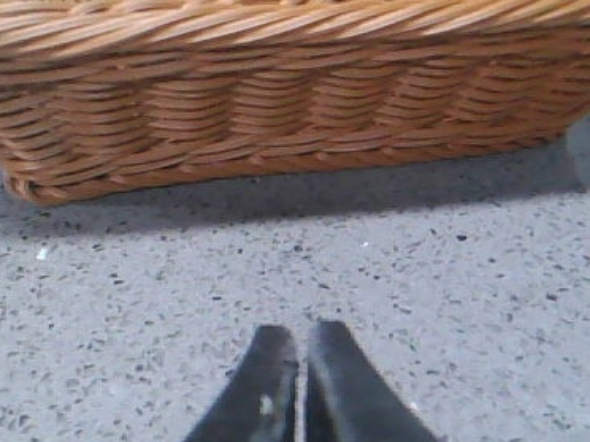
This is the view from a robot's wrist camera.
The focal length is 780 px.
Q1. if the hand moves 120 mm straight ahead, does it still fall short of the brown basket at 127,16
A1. no

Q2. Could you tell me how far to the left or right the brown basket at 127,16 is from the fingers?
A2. 3.5 cm left

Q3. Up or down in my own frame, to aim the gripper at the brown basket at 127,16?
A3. up

